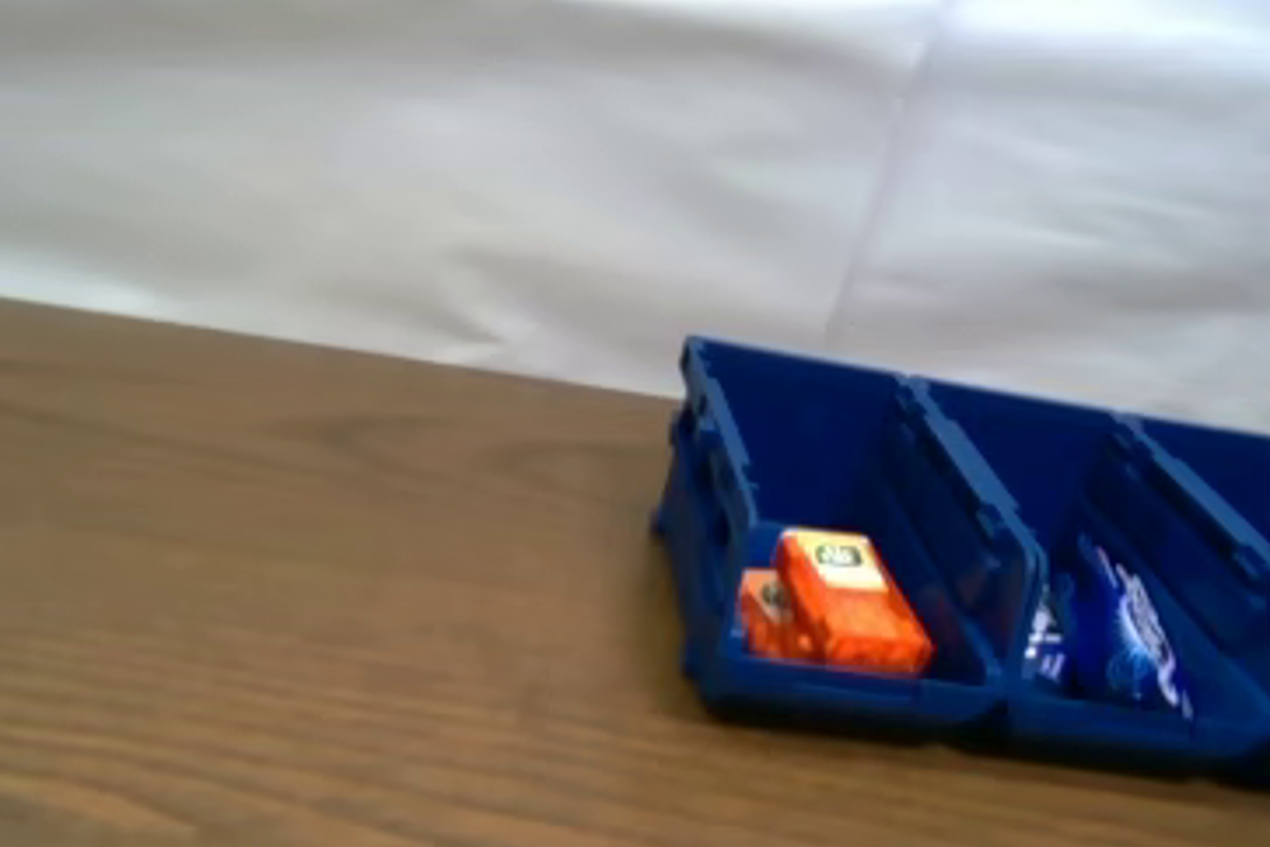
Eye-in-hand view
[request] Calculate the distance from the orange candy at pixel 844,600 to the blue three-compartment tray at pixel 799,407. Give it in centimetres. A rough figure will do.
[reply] 12 cm
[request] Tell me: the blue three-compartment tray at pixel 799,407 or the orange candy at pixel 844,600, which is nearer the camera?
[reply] The orange candy
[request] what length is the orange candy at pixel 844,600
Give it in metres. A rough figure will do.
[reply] 0.06 m
